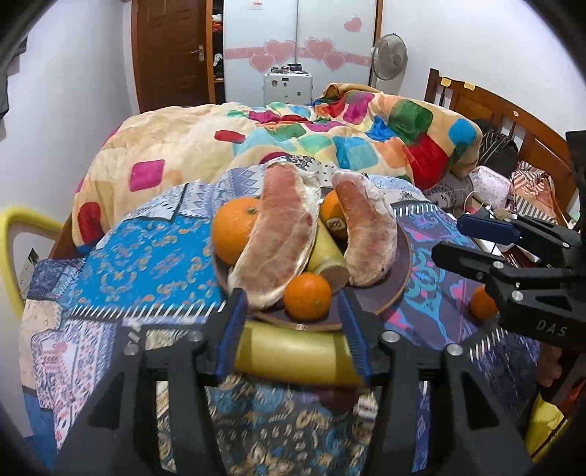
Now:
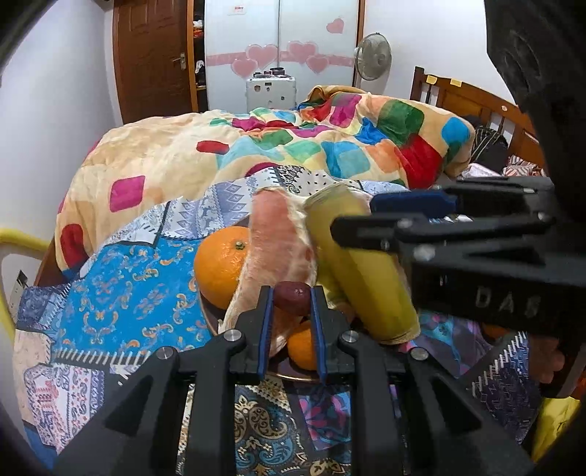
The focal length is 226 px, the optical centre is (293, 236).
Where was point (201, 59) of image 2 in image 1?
[220, 52]
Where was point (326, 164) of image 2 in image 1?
[336, 157]
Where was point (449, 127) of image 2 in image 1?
[456, 128]
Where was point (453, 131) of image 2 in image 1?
[461, 132]
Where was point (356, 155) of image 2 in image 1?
[365, 150]
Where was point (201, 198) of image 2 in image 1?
[217, 181]
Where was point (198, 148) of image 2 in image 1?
[216, 137]
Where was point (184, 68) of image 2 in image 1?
[202, 60]
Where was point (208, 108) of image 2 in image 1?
[225, 100]
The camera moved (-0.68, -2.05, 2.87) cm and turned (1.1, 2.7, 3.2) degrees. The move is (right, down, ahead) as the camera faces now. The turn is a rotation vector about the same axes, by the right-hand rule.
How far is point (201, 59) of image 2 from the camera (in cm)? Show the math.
Same point in image 1: (220, 52)
Lens distortion: too large to triangulate
Depth ≈ 129.5 cm
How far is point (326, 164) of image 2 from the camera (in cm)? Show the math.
Same point in image 1: (336, 157)
Lens distortion: small
Corrected for the turn = (336, 157) rotated by (-1.1, -2.7, -3.2) degrees = (321, 160)
Disparity in x = 321 - 326 = -5 px, too small to triangulate
Depth ≈ 48.0 cm
